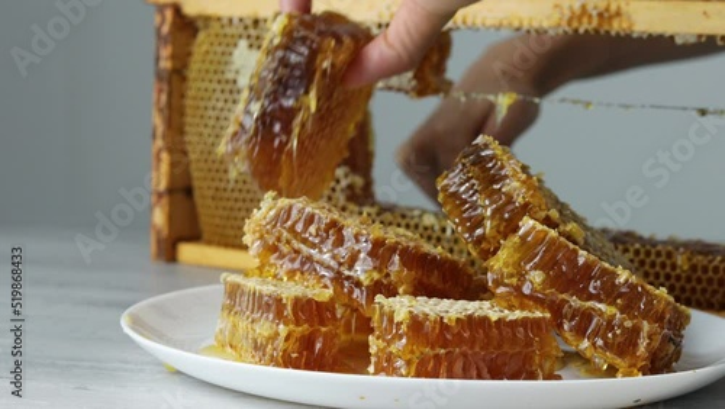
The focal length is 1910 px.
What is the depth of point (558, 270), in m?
0.749
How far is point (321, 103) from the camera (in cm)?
87.8
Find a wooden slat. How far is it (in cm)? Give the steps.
Position in the image: (171, 137)
Edges: (171, 6), (171, 258)
Apparent size = 258 - 6 = 252 px
Real size: about 13.5 cm
Distance from the camera = focal length * real size / apparent size = 1910 * 13.5 / 252 = 102.3 cm
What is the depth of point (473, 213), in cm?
78.2
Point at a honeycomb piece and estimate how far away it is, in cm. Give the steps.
Position in the image: (351, 253)
Edges: (247, 226), (470, 284)
Apparent size = sqrt((470 - 247)^2 + (284 - 226)^2) = 230 px
Real size: about 9.3 cm
Distance from the camera = focal length * real size / apparent size = 1910 * 9.3 / 230 = 77.2 cm
